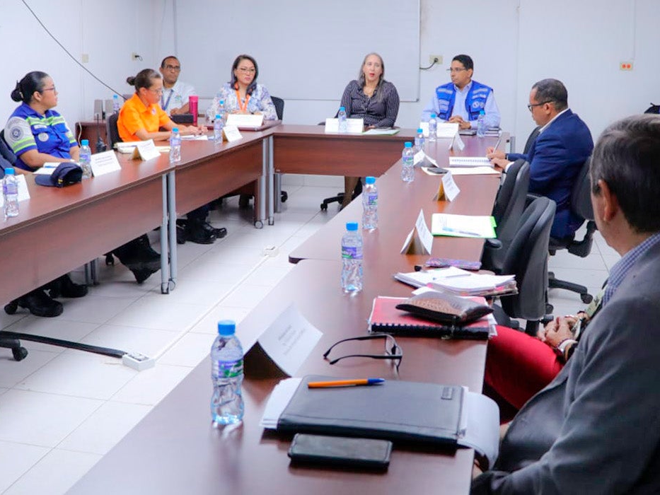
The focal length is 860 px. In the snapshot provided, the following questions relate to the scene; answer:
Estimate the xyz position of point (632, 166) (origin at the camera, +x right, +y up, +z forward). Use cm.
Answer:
(54, 15, 154)

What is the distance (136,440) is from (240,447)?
0.66ft

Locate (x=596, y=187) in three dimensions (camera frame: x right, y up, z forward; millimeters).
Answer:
(497, 113, 1597)

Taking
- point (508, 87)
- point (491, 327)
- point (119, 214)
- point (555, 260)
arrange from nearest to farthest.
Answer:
point (491, 327) → point (119, 214) → point (555, 260) → point (508, 87)

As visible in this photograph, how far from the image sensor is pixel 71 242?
3.93 metres

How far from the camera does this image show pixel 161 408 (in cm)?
173

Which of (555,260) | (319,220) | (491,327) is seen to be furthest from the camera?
(319,220)

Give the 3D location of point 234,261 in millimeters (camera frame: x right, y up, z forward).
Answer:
(-627, -95, 5629)

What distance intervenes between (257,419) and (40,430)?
1.77m

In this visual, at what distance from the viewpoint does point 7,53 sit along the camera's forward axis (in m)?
6.44

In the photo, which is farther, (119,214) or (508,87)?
(508,87)

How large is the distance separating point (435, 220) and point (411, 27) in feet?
17.2

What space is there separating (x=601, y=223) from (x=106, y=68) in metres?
7.02

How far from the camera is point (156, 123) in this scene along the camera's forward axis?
622cm

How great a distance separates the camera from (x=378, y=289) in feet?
8.35

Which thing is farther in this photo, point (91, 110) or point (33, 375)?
point (91, 110)

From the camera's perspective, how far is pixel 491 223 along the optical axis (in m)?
3.48

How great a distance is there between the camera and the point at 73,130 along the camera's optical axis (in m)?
7.36

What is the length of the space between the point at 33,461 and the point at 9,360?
1.06 m

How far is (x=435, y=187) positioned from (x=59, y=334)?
6.56 feet

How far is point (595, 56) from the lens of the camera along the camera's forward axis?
816 cm

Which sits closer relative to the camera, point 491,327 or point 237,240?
point 491,327

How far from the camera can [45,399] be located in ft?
11.2
